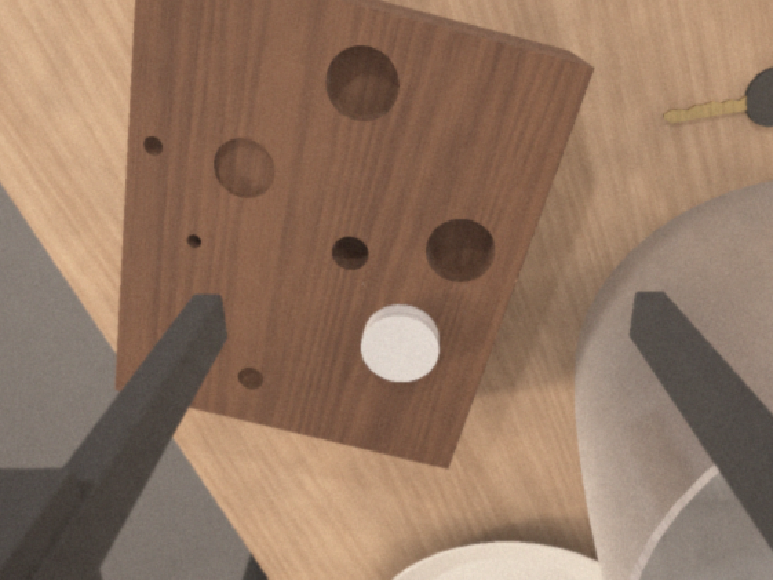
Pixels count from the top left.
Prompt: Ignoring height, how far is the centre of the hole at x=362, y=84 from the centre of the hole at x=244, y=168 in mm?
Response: 57mm

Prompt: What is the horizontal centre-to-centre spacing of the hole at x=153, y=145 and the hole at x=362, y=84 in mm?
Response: 86mm

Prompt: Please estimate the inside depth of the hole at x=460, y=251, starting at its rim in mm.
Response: 15mm

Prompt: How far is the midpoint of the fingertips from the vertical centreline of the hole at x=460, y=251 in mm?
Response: 29mm

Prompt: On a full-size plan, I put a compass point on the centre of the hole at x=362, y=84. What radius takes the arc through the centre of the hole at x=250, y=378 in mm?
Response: 143mm

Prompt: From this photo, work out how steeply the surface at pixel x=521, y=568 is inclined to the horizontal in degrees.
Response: 0°

